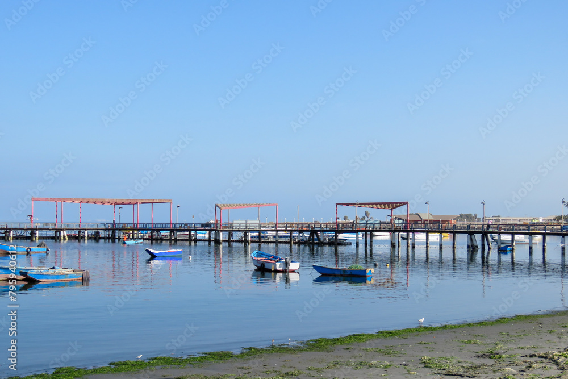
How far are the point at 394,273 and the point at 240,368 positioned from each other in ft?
126

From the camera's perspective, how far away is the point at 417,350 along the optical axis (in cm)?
1956

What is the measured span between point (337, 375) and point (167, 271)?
4103 cm

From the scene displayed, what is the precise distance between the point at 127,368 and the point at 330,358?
6899 millimetres

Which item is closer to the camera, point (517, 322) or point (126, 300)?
point (517, 322)

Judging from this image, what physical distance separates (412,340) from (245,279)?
2749cm

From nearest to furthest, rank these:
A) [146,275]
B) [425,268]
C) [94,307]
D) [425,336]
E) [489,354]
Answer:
[489,354], [425,336], [94,307], [146,275], [425,268]

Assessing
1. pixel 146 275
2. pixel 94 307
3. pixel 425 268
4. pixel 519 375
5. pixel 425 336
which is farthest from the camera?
pixel 425 268

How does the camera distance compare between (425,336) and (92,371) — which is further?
(425,336)

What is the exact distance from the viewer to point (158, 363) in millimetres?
18281

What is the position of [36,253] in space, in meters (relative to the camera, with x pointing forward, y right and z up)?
(74.06, -34.45, -8.92)

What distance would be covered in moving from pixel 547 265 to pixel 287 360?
181 feet

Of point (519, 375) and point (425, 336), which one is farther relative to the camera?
point (425, 336)

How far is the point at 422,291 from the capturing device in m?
40.3

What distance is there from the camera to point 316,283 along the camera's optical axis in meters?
45.0

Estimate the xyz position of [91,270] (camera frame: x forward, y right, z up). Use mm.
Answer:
(52719, -19017, -7977)

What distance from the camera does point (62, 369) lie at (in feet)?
58.4

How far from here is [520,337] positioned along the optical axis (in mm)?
21797

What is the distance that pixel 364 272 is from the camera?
46719mm

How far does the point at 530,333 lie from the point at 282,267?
106ft

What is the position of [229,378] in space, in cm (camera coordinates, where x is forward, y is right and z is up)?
(1617, -166, -572)

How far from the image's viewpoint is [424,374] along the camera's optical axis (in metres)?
16.1

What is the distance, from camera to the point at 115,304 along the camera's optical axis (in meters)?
32.2
